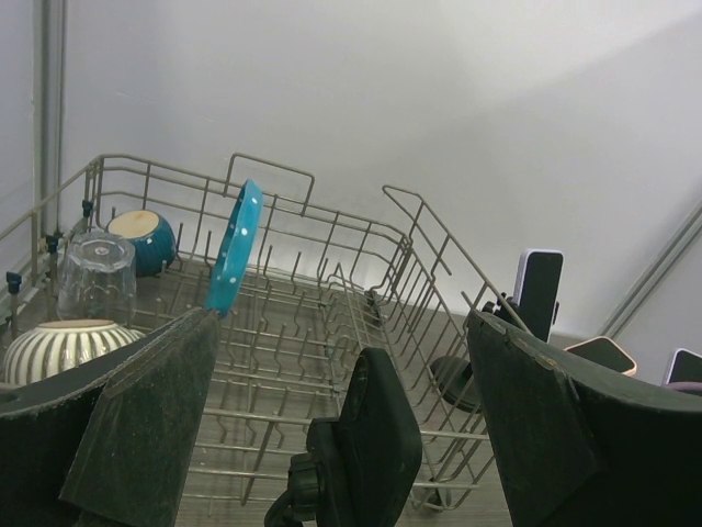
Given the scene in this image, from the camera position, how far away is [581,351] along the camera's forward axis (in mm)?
645

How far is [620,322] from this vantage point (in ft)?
3.304

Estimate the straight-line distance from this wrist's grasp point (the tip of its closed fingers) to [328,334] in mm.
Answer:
528

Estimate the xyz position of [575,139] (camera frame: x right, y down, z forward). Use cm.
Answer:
(40.1, -22.6, 76.8)

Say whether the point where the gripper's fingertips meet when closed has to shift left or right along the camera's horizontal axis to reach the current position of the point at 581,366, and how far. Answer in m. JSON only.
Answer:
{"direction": "right", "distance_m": 0.054}

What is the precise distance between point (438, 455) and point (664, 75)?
2.389ft

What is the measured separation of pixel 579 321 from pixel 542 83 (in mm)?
581

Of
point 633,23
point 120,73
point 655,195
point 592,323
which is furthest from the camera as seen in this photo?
point 592,323

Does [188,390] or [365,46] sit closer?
[188,390]

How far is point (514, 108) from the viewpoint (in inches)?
28.40

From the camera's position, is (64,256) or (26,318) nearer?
(64,256)

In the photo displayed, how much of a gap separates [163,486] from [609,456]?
0.324 ft

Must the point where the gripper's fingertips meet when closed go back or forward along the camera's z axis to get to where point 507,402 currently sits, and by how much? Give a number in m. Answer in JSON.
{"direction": "back", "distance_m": 0.035}

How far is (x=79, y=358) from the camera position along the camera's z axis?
1.104 feet

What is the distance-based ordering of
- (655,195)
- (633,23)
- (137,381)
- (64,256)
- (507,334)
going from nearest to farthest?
(137,381) < (507,334) < (64,256) < (633,23) < (655,195)

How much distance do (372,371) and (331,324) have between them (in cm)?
49.8

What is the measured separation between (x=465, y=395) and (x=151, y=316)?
0.465 meters

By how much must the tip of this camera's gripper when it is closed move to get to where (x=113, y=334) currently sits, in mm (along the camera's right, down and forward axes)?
(-201, 40, 217)

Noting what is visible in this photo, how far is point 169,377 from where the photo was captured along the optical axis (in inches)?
4.27

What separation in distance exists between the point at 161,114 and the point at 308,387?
1.513ft

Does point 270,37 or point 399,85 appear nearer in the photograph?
point 270,37

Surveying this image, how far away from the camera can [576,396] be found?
0.265 ft

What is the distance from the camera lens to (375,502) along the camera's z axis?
7.66 inches

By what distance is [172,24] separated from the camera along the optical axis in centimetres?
59.1

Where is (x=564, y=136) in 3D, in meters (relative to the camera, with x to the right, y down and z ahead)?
(0.378, -0.230, 0.761)

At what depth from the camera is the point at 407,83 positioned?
67.6 centimetres

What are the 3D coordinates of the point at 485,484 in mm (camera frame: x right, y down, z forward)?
(169, 277, 542)
